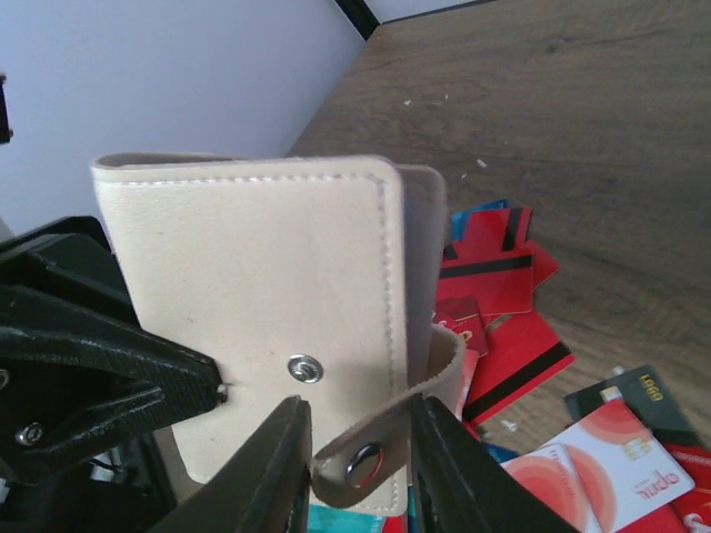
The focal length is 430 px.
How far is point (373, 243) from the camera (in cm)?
8.7
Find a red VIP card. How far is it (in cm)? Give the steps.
Pixel: (527, 352)
Edges: (487, 341), (523, 394)
Size in pixels = sqrt((523 - 487)**2 + (394 - 341)**2) = 64 px
True size ~ 4.6 cm
Depth = focal length * true size / size in pixels = 430 * 4.6 / 64 = 30.9 cm
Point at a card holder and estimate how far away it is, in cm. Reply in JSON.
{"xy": [290, 269], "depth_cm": 9.5}
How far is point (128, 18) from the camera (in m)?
0.598
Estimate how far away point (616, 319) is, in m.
0.275
